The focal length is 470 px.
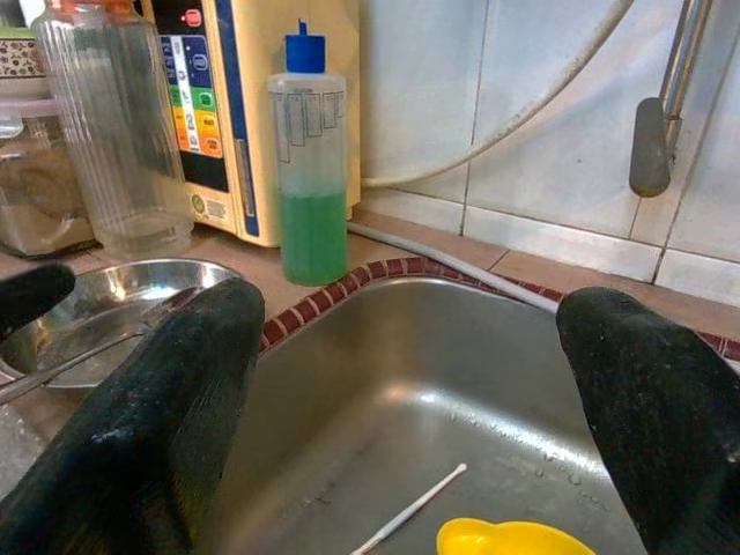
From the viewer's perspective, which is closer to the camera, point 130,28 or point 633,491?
point 633,491

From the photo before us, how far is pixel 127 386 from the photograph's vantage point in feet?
0.20

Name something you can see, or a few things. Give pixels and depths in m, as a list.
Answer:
- translucent plastic bottle (311,174): 0.363 m

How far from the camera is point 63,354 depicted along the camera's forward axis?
0.32m

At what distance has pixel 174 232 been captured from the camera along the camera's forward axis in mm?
452

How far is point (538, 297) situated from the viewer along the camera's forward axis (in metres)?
0.40

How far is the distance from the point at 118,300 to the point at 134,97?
0.18m

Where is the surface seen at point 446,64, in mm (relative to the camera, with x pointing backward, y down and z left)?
(-456, -204, -76)

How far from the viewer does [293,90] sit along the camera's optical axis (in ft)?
1.11

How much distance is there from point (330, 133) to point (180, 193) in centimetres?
18.4

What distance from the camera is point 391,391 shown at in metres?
0.47

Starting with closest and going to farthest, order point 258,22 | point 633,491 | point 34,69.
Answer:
point 633,491, point 258,22, point 34,69

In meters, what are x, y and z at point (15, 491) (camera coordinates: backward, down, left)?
(-0.051, 0.025, 0.039)

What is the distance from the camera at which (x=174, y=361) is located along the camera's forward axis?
0.07 metres

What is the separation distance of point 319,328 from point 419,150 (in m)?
0.23

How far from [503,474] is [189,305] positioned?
398 millimetres

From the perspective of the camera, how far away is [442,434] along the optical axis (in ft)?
1.46

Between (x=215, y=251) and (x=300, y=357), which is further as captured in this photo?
(x=215, y=251)
